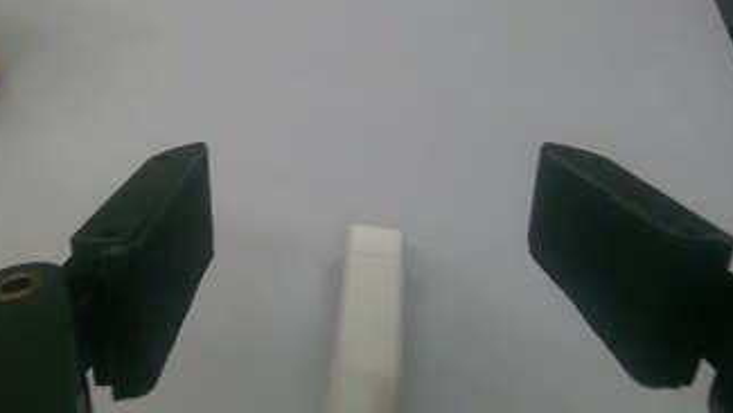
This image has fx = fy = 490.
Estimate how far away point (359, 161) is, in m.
0.20
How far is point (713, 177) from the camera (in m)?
0.20
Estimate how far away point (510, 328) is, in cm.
16.0
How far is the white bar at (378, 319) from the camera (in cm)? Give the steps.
Actual size: about 1.8 cm
Edges: (339, 318), (402, 321)
Size in pixels = sqrt((402 - 339)^2 + (321 - 318)^2) = 63 px
Depth = focal length * actual size / size in pixels = 490 * 1.8 / 63 = 14.0 cm
